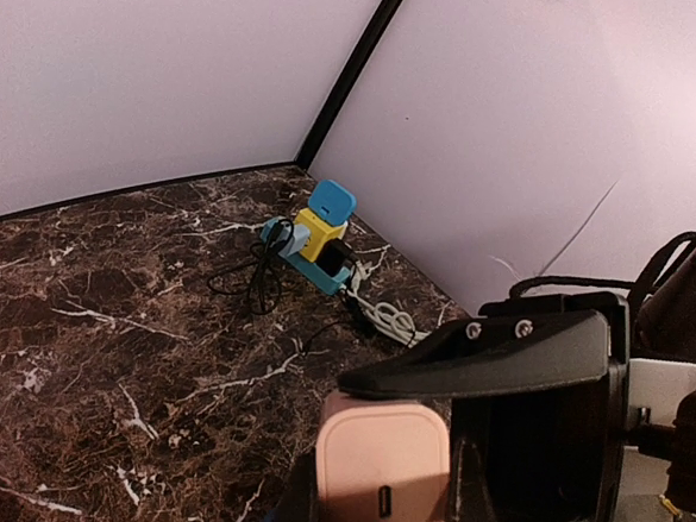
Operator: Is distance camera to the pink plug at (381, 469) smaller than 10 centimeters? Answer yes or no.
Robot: yes
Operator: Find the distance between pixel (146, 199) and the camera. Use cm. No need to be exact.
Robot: 60
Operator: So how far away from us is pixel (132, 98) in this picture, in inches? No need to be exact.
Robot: 20
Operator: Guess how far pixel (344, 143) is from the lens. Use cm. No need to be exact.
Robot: 96
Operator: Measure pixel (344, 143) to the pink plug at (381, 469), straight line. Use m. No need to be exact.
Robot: 0.94
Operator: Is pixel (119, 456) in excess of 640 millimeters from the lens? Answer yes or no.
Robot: no
